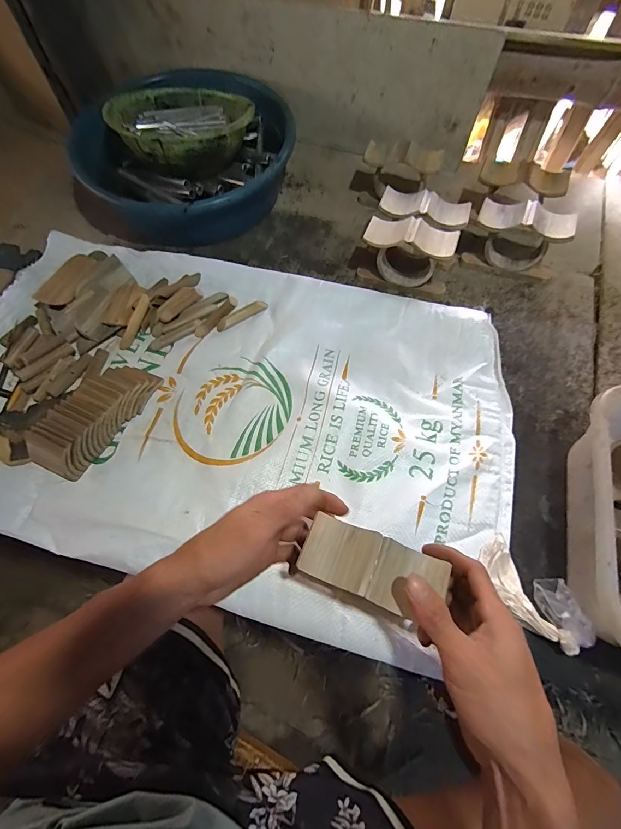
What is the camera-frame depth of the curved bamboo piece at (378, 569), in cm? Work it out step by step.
Edge pixels: (305, 539), (446, 599)
True span across the line of sight ~ 12.6 cm
Span in the image = sqrt((446 - 305)**2 + (599 - 539)**2) = 153 px
Focal length ~ 370 px
Depth = focal length * true span / span in the image = 370 * 12.6 / 153 = 30.5 cm
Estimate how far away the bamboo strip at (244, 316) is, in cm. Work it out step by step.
Edge pixels: (216, 327), (265, 302)
True span across the line of sight ~ 7.9 cm
Span in the image = sqrt((265 - 216)**2 + (327 - 302)**2) = 55 px
Depth = focal length * true span / span in the image = 370 * 7.9 / 55 = 53.1 cm
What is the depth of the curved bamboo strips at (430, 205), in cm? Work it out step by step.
Edge pixels: (381, 196), (470, 216)
True span across the line of sight ~ 12.6 cm
Span in the image = sqrt((470 - 381)**2 + (216 - 196)**2) = 91 px
Depth = focal length * true span / span in the image = 370 * 12.6 / 91 = 51.2 cm
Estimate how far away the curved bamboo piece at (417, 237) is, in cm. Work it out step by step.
Edge pixels: (366, 227), (457, 244)
True span across the line of sight ~ 12.3 cm
Span in the image = sqrt((457 - 366)**2 + (244 - 227)**2) = 93 px
Depth = focal length * true span / span in the image = 370 * 12.3 / 93 = 48.9 cm
